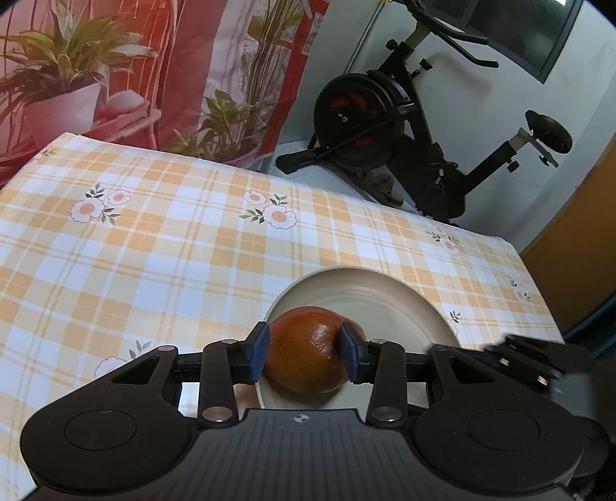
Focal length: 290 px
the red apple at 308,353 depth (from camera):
0.149 metres
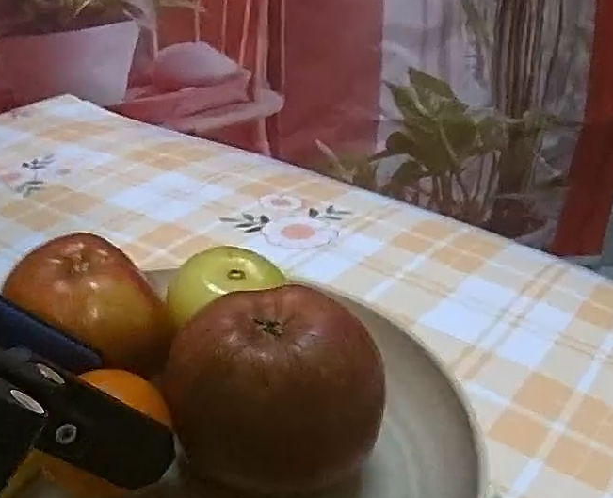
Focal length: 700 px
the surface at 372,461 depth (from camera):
0.218 metres
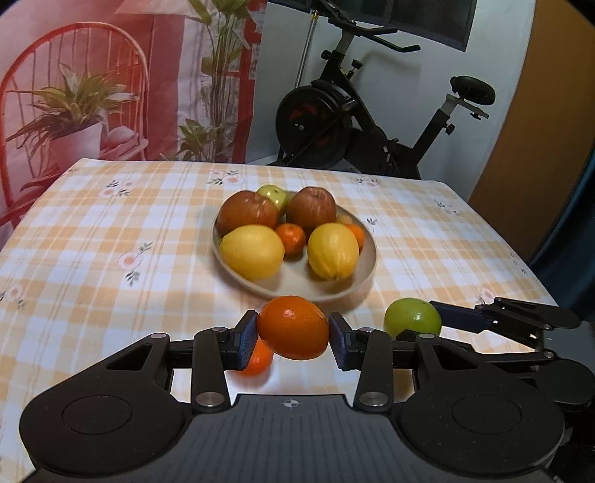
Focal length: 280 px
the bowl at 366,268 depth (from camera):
0.315 metres
